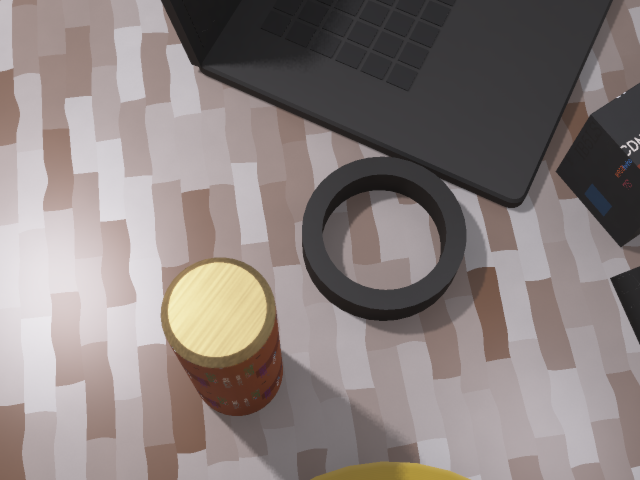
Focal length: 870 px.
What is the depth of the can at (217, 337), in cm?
40.3
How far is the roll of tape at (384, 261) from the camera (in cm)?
55.0
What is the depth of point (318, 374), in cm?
52.1
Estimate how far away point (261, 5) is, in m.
0.60
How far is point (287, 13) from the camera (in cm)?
60.0
